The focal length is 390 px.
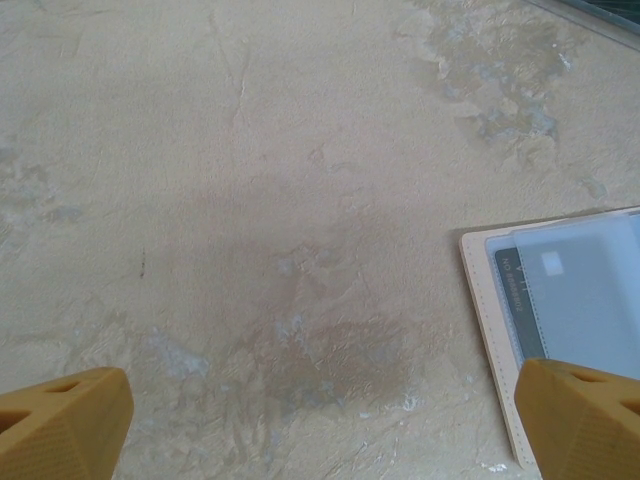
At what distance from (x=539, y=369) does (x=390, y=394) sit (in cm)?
10.4

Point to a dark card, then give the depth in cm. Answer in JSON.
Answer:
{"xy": [517, 298], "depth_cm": 18.6}

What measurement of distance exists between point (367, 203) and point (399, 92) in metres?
0.07

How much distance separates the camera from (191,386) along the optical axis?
0.18m

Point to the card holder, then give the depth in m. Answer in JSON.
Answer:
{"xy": [590, 311], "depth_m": 0.183}

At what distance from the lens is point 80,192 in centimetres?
20.9

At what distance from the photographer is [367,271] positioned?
0.19 meters

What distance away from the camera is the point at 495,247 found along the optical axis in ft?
0.63

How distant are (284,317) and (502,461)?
0.12 m

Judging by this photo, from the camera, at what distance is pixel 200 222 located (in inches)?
7.95

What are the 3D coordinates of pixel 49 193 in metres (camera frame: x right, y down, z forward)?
(-0.144, -0.024, 0.209)

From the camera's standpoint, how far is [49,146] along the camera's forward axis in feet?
0.71

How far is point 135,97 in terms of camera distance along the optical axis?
0.22 meters

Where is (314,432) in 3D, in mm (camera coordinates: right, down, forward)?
(-1, 87, 174)

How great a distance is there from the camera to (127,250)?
199mm

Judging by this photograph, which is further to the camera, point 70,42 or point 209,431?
point 70,42

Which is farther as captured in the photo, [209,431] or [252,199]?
[252,199]

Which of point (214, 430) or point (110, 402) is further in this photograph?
point (214, 430)

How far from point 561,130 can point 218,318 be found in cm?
20.6
